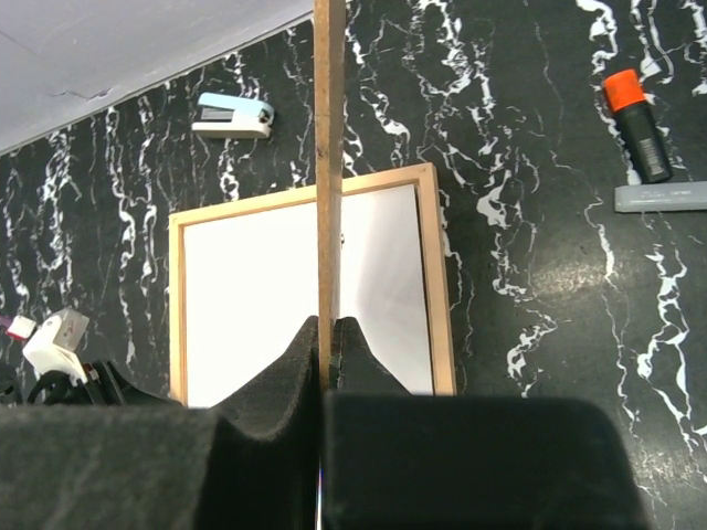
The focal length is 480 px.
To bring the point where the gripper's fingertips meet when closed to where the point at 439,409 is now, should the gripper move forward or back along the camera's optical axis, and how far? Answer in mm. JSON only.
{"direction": "back", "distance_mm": 115}

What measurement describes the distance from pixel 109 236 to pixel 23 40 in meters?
0.256

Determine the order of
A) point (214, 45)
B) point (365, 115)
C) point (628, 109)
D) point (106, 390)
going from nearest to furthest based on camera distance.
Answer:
point (628, 109) → point (106, 390) → point (365, 115) → point (214, 45)

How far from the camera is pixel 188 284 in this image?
1.928ft

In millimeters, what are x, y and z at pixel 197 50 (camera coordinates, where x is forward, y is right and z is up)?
(633, -207, 284)

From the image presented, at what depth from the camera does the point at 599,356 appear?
0.423m

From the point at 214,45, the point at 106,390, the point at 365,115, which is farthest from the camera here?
the point at 214,45

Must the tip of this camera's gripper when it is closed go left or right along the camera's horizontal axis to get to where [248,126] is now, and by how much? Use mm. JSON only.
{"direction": "left", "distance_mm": 117}

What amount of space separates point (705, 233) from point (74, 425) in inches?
19.39

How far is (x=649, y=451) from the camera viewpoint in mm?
400

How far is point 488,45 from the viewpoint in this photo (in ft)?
1.632

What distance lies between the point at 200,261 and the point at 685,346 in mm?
503

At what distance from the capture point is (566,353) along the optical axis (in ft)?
1.421

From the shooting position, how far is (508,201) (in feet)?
1.542

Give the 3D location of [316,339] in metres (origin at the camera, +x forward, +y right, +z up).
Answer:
(0.118, -0.009, -0.018)

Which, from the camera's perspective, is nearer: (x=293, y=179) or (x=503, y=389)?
(x=503, y=389)

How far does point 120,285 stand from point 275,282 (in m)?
0.247

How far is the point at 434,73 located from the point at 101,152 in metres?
0.486

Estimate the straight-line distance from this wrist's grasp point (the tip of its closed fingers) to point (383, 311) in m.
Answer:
0.349

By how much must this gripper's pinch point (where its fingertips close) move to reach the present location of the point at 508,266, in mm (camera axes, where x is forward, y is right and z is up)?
(313, 157, 18)

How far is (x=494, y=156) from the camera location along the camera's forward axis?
1.577ft

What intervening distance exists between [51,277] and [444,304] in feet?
1.897

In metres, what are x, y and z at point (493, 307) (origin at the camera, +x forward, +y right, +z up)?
(0.462, 0.135, -0.041)

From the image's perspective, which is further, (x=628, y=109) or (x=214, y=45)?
(x=214, y=45)

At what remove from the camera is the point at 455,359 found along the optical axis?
46.9 centimetres

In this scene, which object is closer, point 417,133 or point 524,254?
point 524,254

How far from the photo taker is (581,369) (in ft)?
1.400
